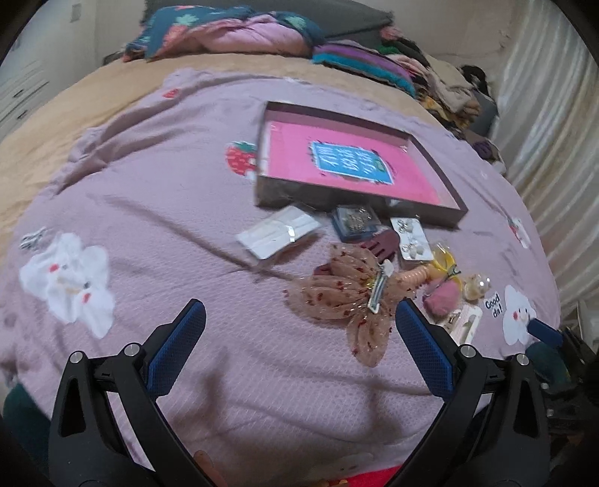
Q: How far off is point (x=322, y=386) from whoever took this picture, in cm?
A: 14.2cm.
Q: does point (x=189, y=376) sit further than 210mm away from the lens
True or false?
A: False.
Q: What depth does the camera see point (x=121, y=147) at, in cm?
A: 24.0cm.
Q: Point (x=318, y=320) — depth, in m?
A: 0.175m.
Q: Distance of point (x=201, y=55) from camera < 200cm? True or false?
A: True.
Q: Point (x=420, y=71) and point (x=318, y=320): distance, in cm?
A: 186.9cm.
